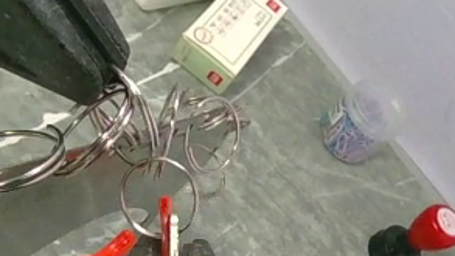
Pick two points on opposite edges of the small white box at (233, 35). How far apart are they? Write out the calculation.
Real span: about 5.4 cm
Edge pixels: (205, 12), (254, 52)
Span in the image = sqrt((254 - 205)^2 + (52 - 12)^2) = 63 px
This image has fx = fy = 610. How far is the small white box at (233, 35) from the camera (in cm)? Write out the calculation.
Distance = focal length * real span / span in the image = 610 * 5.4 / 63 = 52.3 cm
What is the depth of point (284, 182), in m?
0.521
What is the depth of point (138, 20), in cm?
53.3
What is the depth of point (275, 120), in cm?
55.0
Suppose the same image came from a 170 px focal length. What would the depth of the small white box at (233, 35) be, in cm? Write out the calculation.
Distance = focal length * real span / span in the image = 170 * 5.4 / 63 = 14.6 cm
